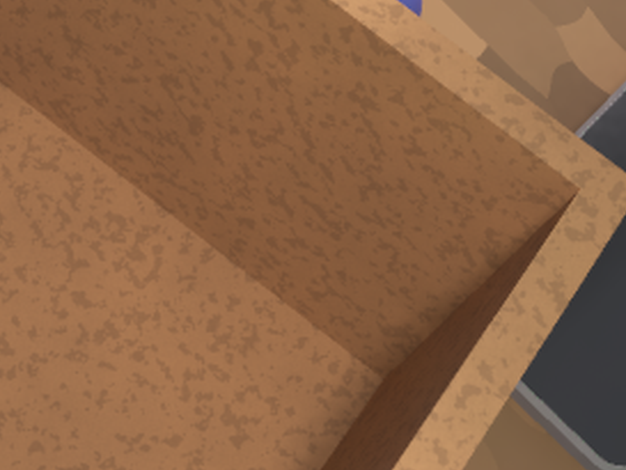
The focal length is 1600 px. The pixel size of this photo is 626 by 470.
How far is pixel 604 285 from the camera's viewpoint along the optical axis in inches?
17.91

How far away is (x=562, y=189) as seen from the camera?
33.0cm

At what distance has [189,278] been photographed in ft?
1.384

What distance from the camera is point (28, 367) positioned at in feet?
1.307

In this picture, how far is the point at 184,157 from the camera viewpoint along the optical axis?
0.403 metres

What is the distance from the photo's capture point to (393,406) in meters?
0.359

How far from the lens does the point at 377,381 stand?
42.7 centimetres
